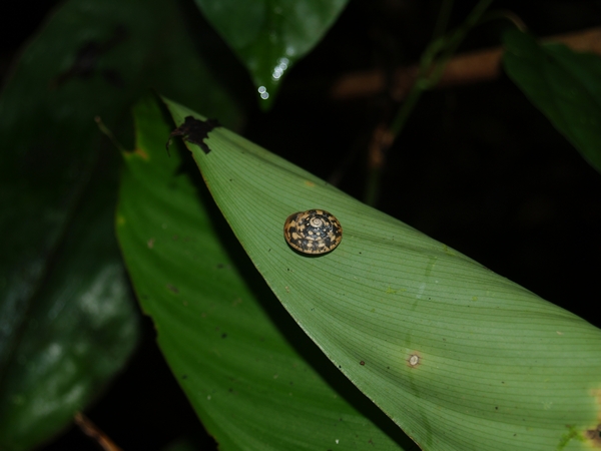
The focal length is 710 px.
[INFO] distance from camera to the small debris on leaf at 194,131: 21.2 cm
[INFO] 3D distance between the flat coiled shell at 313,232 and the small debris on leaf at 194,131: 4.6 cm
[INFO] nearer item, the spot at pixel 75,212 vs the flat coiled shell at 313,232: the flat coiled shell at 313,232
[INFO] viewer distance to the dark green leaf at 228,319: 23.8 cm
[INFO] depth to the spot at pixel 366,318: 20.1 cm
